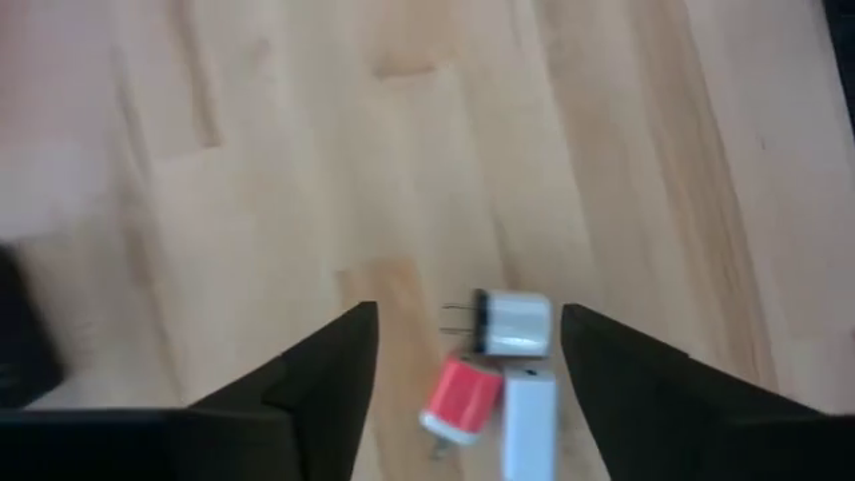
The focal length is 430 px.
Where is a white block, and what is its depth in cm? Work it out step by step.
Location: (531, 421)
Endpoints: (502, 420), (555, 421)
Apparent size = √((555 - 502)² + (421 - 420)²) = 53 px
Actual size ≈ 2.6 cm
Depth = focal length × actual size / apparent size = 430 × 2.6 / 53 = 21.1 cm
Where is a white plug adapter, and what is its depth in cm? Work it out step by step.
Location: (515, 325)
Endpoints: (473, 324), (552, 324)
Apparent size = 552 - 473 = 79 px
Actual size ≈ 4.2 cm
Depth = focal length × actual size / apparent size = 430 × 4.2 / 79 = 22.9 cm
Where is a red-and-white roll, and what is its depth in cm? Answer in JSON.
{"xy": [464, 400], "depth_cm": 22.4}
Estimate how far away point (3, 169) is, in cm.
27.0
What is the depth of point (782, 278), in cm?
25.2
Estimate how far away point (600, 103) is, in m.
0.265
